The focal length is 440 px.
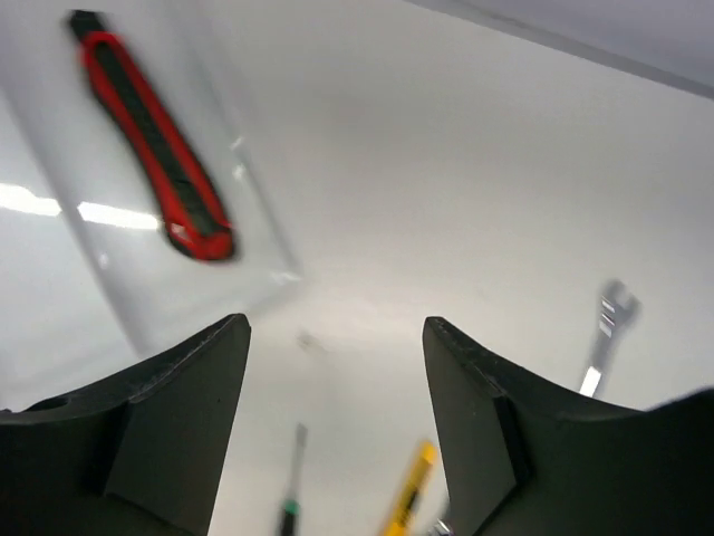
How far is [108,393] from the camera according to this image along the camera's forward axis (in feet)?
0.260

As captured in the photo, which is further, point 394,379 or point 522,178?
point 522,178

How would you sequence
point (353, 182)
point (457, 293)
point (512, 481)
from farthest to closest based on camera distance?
point (457, 293), point (353, 182), point (512, 481)

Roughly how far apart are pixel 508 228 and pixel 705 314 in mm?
236

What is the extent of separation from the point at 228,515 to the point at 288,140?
0.795 feet

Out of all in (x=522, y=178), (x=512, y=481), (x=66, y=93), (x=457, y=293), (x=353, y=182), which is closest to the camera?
(x=512, y=481)

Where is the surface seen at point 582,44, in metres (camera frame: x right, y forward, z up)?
(0.200, 0.373, 0.200)

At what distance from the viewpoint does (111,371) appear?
24.9cm

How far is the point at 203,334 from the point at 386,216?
8.18 inches

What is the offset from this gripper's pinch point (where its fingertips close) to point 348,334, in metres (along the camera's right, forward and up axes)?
(0.003, 0.148, -0.023)

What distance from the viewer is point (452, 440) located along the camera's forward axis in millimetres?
112

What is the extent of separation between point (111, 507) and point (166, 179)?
0.699ft

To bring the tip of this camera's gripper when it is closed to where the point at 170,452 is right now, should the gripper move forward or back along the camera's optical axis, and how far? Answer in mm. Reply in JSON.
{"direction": "back", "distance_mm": 63}

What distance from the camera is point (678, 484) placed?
0.040 meters

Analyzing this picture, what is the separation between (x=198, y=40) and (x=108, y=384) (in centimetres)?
25.4

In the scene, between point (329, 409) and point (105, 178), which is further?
point (329, 409)

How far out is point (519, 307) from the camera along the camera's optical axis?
1.123ft

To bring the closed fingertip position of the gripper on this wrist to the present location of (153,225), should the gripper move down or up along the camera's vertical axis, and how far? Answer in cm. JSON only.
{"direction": "up", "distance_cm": 4.6}

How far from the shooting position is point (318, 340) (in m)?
0.291

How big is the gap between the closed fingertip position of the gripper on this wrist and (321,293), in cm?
14.4

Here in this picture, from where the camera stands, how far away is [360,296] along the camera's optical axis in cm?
30.1

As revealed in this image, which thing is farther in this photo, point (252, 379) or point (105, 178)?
point (252, 379)

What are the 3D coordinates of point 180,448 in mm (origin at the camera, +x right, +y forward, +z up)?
(-37, 92, -37)

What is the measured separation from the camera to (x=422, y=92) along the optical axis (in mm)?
320

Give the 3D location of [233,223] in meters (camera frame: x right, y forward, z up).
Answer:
(-0.074, 0.271, 0.032)

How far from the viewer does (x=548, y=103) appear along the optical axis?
35.6 centimetres

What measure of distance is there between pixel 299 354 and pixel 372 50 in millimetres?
218
